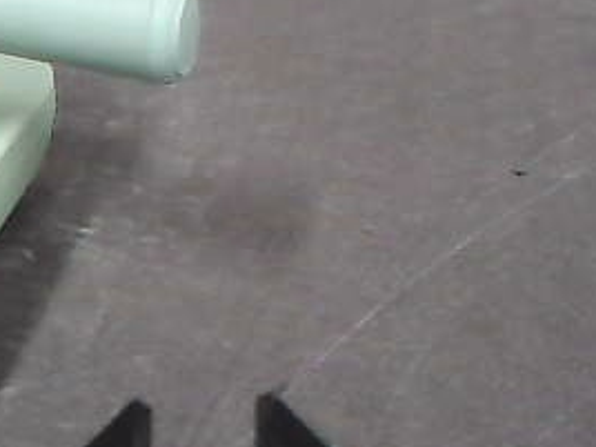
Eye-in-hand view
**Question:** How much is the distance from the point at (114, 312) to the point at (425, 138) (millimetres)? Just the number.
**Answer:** 197

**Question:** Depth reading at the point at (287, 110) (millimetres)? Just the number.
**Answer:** 501

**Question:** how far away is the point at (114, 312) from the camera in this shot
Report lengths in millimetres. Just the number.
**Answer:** 351

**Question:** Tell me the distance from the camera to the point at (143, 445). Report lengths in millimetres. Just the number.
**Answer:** 114

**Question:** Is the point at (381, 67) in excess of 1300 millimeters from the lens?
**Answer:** Nope.

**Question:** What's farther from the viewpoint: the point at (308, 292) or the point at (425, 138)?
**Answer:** point at (425, 138)

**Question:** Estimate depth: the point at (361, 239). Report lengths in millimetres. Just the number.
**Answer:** 405

